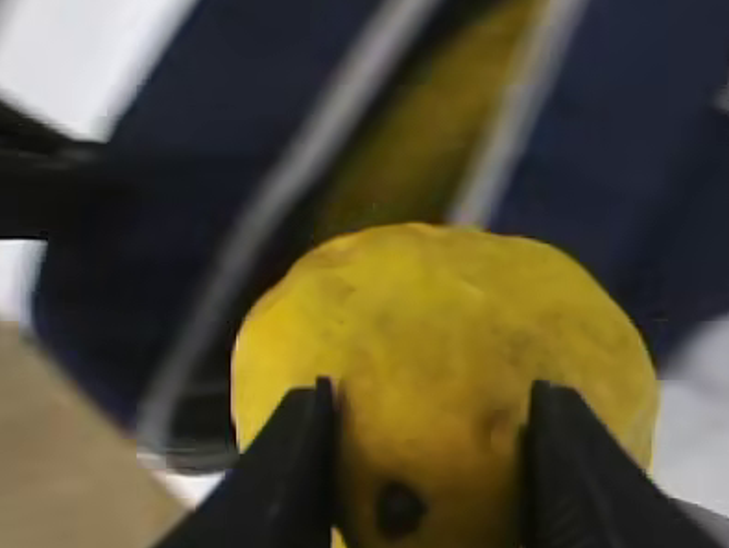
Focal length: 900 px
Tell me if the pear located at (443, 414) is nearer to the camera than 70 mm.
a) No
b) Yes
a
For this image, is the camera closer to the surface at (563, 393) or not, when compared with the surface at (83, 50)?
a) No
b) Yes
b
Work out how far the surface at (593, 451) is from the camera's viewpoint.
a) 150 mm
b) 97 mm
b
Guess how far the surface at (301, 421) is from the lens.
a) 106 mm
b) 51 mm
a
Is the separation between the surface at (508, 476) and the camera under 50 mm?
a) Yes
b) No
b
